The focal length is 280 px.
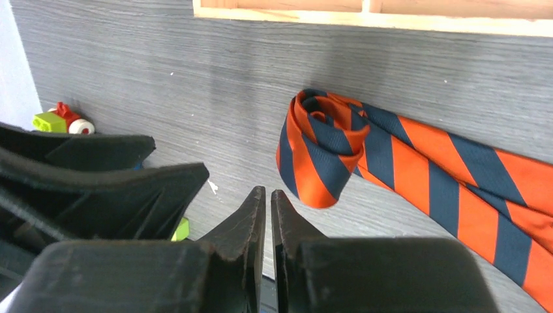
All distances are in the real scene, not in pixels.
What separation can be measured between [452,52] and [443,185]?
0.089 metres

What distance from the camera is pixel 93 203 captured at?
133mm

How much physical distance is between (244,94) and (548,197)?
0.759 feet

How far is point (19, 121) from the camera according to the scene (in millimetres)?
467

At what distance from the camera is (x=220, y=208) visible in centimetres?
33.0

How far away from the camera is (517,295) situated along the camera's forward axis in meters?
0.214

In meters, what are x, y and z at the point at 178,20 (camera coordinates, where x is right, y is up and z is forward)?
(-0.087, 0.128, 0.257)

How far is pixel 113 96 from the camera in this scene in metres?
0.338

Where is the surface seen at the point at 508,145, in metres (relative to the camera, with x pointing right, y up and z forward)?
(0.153, 0.009, 0.181)

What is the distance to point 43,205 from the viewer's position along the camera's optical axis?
0.115 meters

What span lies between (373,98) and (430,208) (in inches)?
3.62

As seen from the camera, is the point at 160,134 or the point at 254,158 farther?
the point at 160,134

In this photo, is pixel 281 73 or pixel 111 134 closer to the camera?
pixel 281 73

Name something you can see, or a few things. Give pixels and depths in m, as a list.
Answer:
- roll (322, 147): 0.177 m

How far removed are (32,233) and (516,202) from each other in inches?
11.09

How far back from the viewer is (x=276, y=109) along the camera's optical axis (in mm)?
247

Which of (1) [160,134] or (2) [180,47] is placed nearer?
(2) [180,47]

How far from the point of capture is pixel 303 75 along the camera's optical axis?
0.736ft
